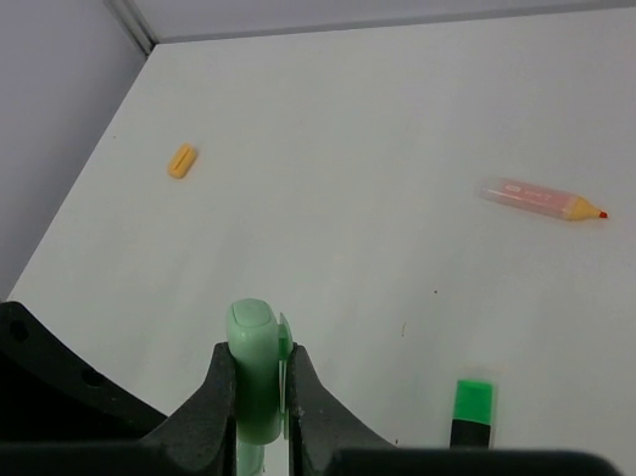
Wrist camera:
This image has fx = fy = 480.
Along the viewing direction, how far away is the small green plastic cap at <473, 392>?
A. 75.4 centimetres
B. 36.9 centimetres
B.

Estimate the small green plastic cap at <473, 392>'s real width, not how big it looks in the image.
2.6 centimetres

